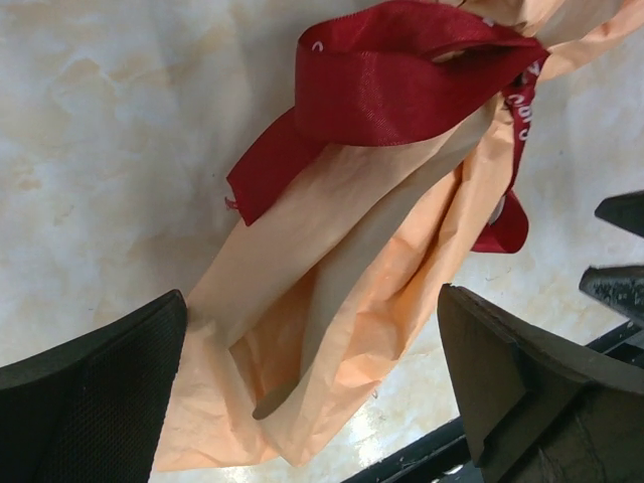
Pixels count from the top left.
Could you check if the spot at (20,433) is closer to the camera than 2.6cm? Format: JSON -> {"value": false}
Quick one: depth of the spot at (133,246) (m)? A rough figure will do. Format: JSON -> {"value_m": 0.18}
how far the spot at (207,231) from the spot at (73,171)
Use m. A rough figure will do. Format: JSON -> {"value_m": 0.06}
